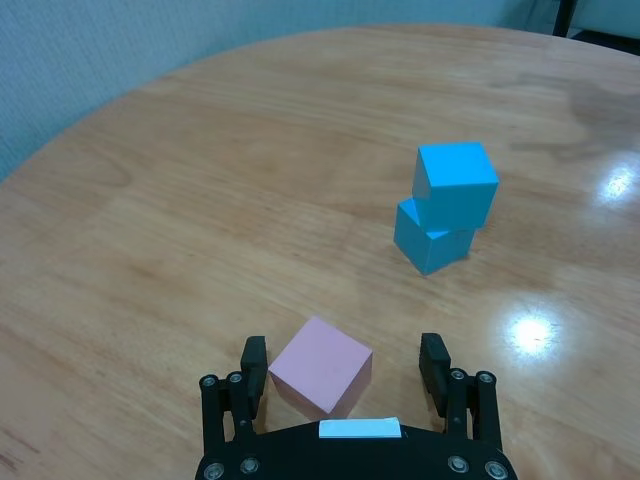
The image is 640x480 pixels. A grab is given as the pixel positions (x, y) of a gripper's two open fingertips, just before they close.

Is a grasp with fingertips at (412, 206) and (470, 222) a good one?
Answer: No

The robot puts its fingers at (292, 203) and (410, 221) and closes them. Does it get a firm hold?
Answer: No

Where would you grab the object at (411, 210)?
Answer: [[379, 203], [506, 226]]

